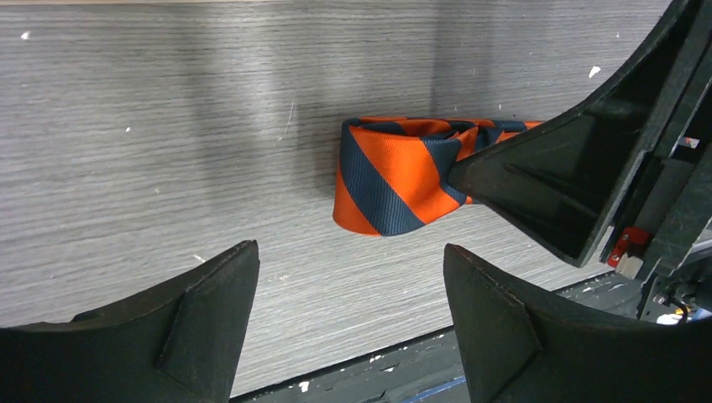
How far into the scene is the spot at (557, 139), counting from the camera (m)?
0.149 m.
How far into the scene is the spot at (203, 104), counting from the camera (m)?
0.167 m.
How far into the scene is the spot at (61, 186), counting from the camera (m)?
0.158 m.
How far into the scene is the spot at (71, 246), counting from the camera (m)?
0.168 m.
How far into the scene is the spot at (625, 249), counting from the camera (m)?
0.138 m.
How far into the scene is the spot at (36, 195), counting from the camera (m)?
0.156 m.
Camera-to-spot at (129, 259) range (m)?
0.180 m.
